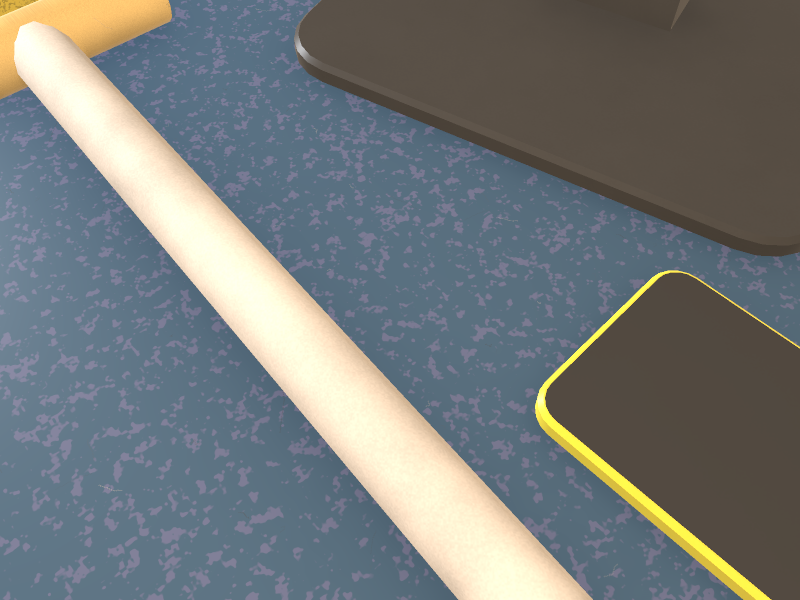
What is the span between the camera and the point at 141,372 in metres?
0.244

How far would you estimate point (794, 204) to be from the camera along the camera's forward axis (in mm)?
269

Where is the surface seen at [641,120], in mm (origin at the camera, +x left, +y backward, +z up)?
(-90, -292, 67)

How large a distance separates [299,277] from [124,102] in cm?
9.2

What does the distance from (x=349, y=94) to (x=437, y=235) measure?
80mm

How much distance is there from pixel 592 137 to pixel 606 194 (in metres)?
0.023

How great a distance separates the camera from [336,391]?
0.212 metres

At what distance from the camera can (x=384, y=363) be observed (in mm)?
246

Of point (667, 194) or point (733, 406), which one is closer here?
point (733, 406)

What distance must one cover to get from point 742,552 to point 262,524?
0.421 feet

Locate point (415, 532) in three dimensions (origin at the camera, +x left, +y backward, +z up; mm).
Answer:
(-4, -196, -58)

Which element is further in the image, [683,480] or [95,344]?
[95,344]

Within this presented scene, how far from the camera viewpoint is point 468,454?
0.749 ft

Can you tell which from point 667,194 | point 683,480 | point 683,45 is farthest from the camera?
point 683,45

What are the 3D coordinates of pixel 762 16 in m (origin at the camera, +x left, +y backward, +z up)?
(-0.152, -0.327, 0.119)

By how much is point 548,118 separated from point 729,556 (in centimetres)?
16.5

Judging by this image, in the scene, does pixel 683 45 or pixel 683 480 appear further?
pixel 683 45

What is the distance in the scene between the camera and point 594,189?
282 mm

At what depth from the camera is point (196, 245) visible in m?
0.242

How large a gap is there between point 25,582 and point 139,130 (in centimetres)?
14.7

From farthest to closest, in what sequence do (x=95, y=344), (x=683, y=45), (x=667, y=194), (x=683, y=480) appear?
(x=683, y=45), (x=667, y=194), (x=95, y=344), (x=683, y=480)

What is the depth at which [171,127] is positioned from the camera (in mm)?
305

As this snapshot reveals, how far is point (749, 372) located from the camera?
0.234 metres
